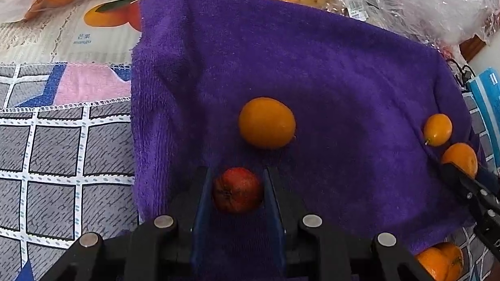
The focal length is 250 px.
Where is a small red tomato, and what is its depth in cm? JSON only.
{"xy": [237, 192], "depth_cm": 10.7}
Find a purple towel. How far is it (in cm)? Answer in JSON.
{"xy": [361, 90], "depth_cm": 21.1}
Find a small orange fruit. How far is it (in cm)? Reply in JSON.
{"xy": [437, 130], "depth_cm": 18.4}
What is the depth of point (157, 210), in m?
0.10
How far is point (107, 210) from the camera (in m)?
0.12
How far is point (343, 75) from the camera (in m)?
0.21
